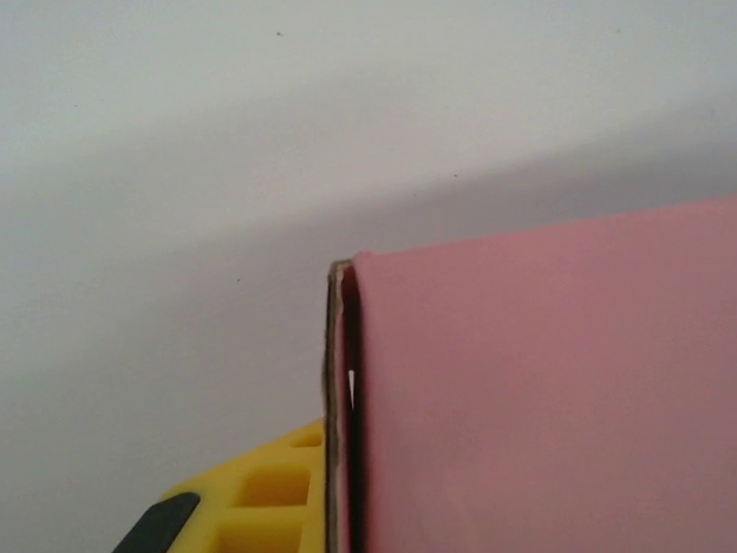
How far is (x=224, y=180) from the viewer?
0.17 meters

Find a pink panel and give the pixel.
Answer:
[547,394]

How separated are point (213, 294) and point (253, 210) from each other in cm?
3.5

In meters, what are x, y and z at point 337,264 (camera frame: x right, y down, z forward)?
(-0.011, -0.004, 0.156)

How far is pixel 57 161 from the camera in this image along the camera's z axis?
17.6 cm

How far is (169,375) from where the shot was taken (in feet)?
0.47

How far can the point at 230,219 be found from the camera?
168 millimetres

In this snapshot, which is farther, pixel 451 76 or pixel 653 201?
pixel 451 76

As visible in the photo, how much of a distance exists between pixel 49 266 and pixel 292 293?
0.09 metres

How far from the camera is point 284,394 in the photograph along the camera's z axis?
142mm

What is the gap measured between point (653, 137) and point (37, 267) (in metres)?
0.24

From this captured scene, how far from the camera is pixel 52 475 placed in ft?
0.43

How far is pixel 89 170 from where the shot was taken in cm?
17.5

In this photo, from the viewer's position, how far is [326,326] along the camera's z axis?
151 mm

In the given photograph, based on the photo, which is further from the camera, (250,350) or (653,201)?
(653,201)

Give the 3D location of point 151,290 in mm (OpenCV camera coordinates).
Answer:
(-73, 5, 155)

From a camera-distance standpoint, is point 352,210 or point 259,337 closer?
point 259,337

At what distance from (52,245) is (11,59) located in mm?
99
